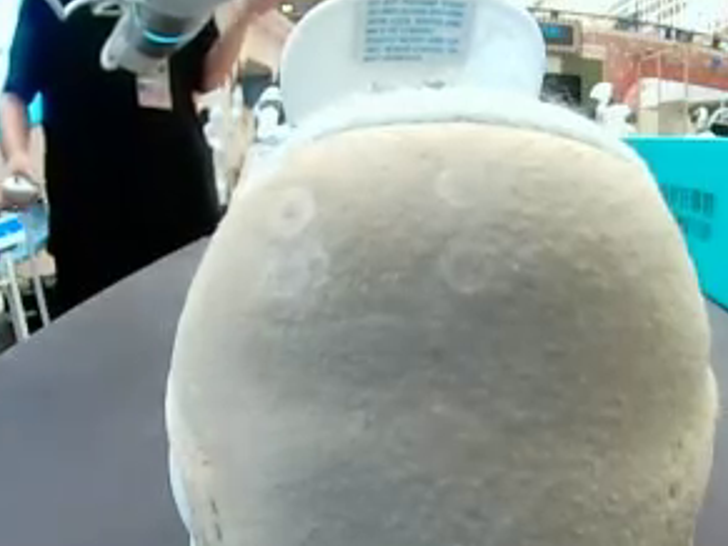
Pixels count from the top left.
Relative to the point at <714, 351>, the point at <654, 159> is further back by 22.2 centimetres.
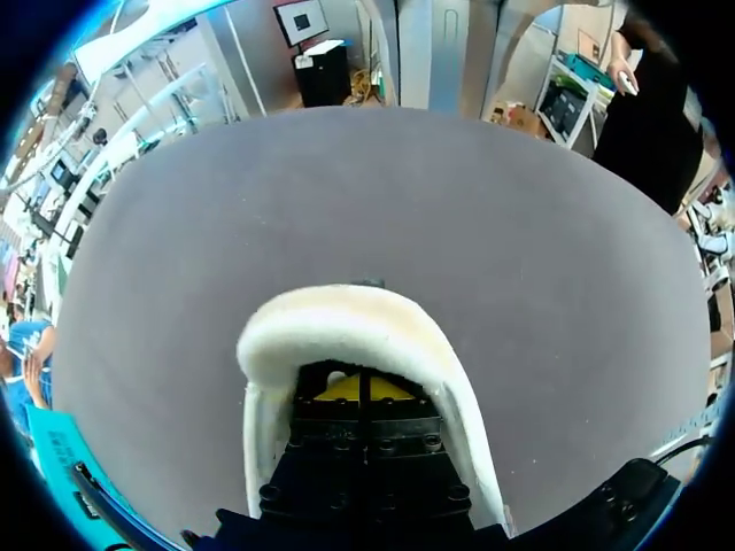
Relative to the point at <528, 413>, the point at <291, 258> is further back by 6.5 centimetres.
